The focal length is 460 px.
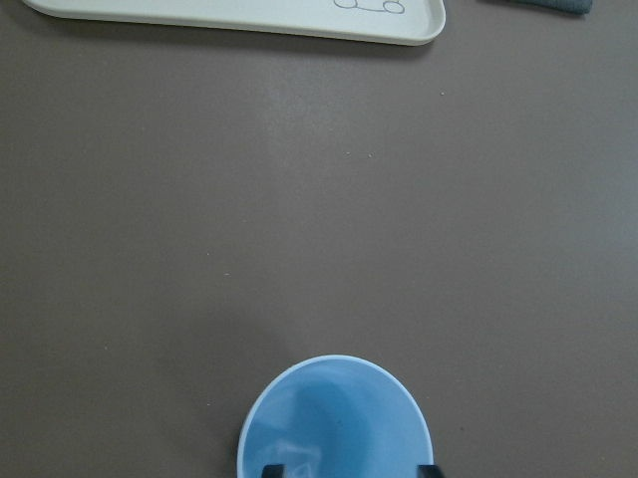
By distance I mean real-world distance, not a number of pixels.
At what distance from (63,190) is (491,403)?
0.929 feet

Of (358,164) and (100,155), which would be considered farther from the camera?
(358,164)

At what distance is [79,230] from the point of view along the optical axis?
25.4cm

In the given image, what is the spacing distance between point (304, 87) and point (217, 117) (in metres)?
0.067

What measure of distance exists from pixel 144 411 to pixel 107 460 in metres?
0.027

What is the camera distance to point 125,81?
0.947 feet

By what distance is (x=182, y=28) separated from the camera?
12.31 inches

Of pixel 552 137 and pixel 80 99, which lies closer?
pixel 80 99

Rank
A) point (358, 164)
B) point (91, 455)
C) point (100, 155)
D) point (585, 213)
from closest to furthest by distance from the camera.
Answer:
1. point (91, 455)
2. point (100, 155)
3. point (358, 164)
4. point (585, 213)

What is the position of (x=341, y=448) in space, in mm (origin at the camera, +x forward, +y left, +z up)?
(242, -12, -108)

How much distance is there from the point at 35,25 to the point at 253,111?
0.465ft

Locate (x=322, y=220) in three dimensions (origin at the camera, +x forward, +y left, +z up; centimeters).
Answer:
(29.6, -0.2, 1.4)

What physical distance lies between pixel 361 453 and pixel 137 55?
0.894ft

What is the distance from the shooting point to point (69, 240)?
251 mm

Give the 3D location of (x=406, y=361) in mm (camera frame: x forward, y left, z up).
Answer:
(282, -53, -73)

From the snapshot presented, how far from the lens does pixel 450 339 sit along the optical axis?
0.295m

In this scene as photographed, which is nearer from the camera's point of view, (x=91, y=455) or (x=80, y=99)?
(x=91, y=455)

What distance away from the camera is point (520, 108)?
14.84 inches

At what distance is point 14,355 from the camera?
227 mm

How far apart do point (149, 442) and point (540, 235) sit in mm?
291

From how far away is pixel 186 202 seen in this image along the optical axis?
27.5 cm

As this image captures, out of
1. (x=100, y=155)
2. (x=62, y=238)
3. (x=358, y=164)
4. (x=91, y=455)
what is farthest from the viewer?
(x=358, y=164)

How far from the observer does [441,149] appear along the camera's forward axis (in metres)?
0.341
